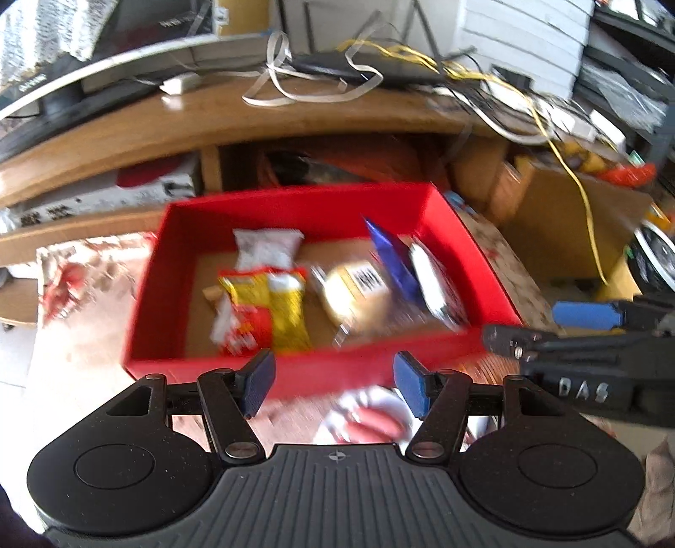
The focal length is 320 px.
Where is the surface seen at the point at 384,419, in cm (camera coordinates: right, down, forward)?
(3.3, 9.6, 20.6)

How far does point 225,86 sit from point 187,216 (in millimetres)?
242

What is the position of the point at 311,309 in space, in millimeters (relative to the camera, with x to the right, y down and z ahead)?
(-22, 22, 269)

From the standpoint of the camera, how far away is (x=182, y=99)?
0.343 m

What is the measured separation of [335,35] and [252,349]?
64.3cm

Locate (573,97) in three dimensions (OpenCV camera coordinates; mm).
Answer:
(661, -518, 572)

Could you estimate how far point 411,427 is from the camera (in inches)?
8.22

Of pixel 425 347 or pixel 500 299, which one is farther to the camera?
pixel 500 299

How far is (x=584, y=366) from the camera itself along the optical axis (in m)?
0.093

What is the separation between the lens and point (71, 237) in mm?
285

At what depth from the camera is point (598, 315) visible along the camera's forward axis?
0.482ft

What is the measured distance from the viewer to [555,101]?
0.460 m

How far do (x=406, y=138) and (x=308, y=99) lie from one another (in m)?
0.216

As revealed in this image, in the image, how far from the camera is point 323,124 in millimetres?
289

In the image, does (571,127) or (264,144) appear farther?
(571,127)

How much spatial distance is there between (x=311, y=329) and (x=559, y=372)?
192 millimetres

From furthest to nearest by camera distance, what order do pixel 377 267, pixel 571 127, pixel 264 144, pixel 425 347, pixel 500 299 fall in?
pixel 571 127 → pixel 264 144 → pixel 377 267 → pixel 500 299 → pixel 425 347

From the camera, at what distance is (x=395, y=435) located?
19.9 cm

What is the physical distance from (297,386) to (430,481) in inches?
6.58

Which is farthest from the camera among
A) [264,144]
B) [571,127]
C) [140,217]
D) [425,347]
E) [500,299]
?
[571,127]

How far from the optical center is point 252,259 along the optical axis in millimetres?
279

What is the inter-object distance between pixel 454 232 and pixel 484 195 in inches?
10.29

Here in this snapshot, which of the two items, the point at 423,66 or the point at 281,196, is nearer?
the point at 281,196
